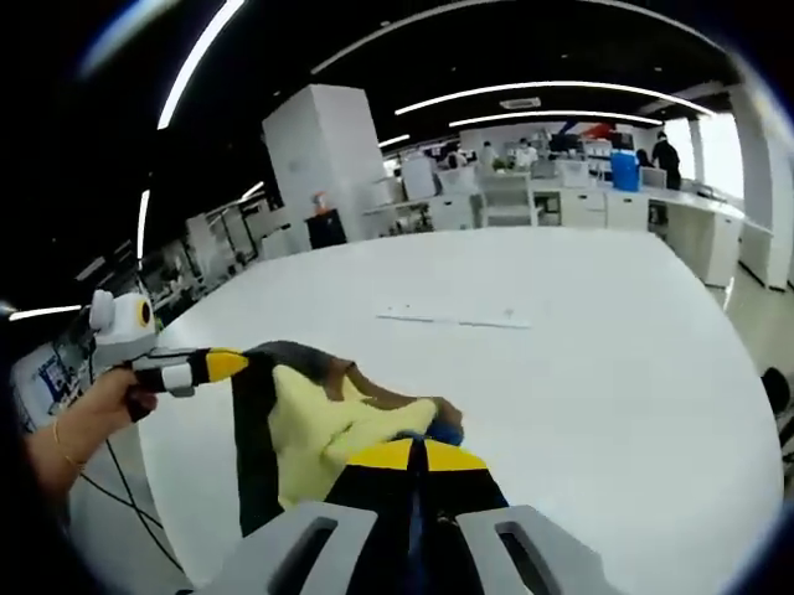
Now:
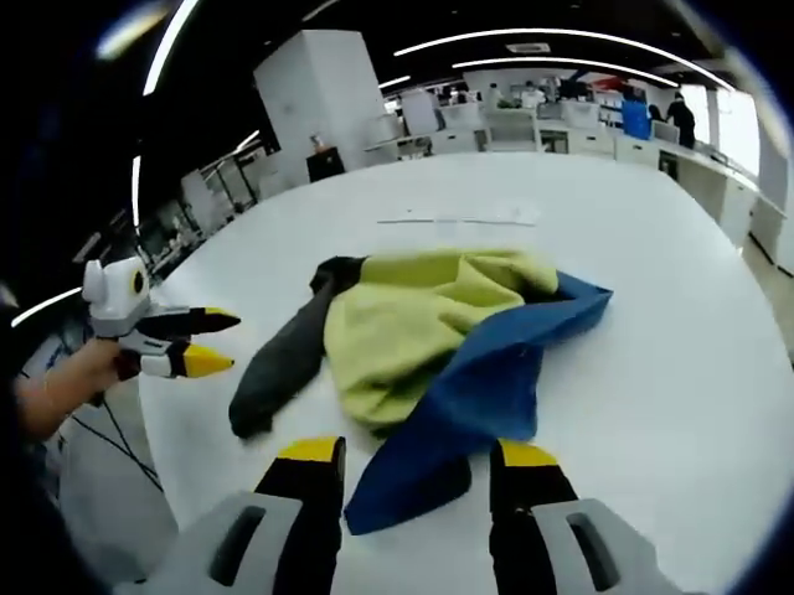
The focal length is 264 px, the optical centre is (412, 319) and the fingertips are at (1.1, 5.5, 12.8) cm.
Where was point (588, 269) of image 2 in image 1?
[579, 376]
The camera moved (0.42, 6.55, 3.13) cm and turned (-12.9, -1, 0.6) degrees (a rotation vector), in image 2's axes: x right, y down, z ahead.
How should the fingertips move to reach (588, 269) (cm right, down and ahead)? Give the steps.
Same point in image 1: (579, 376)
Lens distortion: too large to triangulate
Estimated depth ≈ 25.1 cm
Right of the camera ≈ 20.3 cm
Down from the camera ≈ -5.7 cm
From the fingertips = (right, down, depth) - fingertips = (20.3, -5.7, 25.1) - (1.1, 5.5, 12.8) = (19.2, -11.2, 12.3) cm
Between the fingers? no
